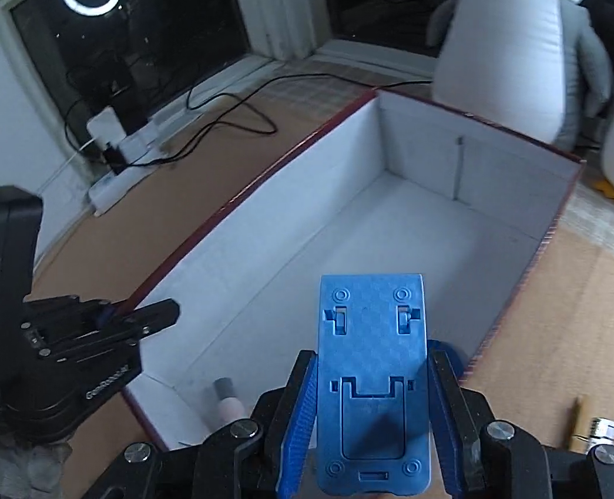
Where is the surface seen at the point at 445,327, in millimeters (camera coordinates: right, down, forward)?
(104, 59, 256)

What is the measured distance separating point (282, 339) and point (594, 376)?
0.822ft

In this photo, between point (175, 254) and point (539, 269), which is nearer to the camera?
point (175, 254)

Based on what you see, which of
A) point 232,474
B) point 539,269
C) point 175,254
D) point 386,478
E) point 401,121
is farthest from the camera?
point 401,121

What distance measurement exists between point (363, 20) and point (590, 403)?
0.69 m

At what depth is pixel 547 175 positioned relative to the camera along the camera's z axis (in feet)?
0.74

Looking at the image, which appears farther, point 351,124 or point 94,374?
point 351,124

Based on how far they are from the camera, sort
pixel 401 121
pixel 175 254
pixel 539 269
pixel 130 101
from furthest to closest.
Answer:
1. pixel 130 101
2. pixel 401 121
3. pixel 539 269
4. pixel 175 254

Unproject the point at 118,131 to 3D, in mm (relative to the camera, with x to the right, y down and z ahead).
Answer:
(-279, -169, 456)

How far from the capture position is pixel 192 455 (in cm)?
7.2

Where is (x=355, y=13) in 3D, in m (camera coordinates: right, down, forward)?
(0.071, -0.454, 0.585)

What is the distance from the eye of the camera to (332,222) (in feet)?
1.13

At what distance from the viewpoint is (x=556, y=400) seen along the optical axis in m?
0.20

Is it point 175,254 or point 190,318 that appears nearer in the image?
point 175,254

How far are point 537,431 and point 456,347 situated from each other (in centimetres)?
9.0

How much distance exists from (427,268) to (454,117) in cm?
12.8

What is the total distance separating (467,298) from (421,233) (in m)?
0.08

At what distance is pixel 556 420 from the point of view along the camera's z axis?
0.19 metres

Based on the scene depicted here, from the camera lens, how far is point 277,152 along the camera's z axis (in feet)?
1.44

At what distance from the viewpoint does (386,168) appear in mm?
369

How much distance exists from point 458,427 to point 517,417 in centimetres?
18.5

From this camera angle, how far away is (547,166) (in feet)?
0.72

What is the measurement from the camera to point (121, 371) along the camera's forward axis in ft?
0.53
